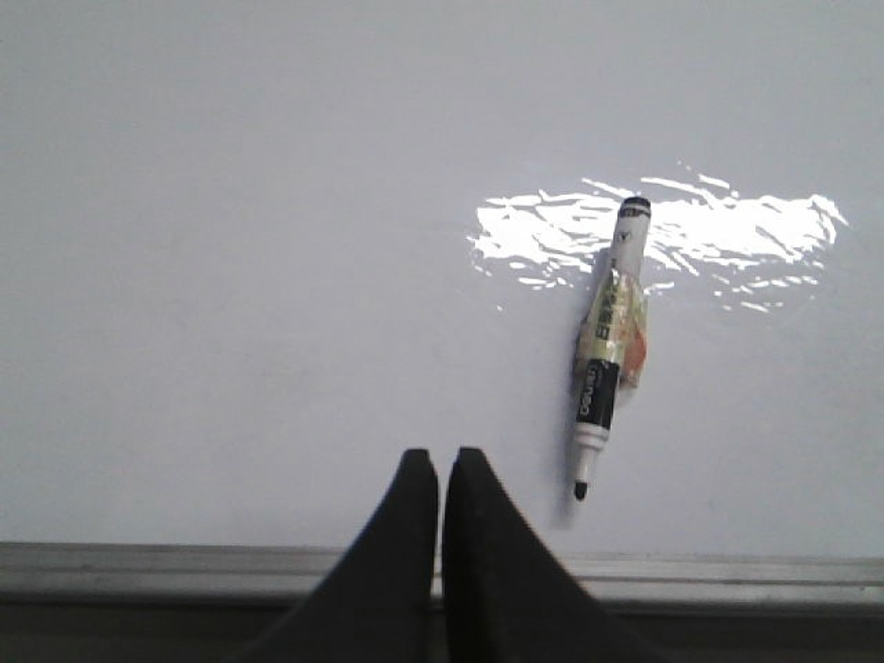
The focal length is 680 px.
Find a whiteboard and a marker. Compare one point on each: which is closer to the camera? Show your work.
Whiteboard: pixel (305, 228), depth ~ 33.2 cm
Marker: pixel (609, 328), depth ~ 29.2 cm
Depths: 29.2 < 33.2
Closer to the camera: marker
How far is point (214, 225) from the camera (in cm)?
33.0
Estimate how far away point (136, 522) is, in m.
0.279
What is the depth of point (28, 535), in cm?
27.6
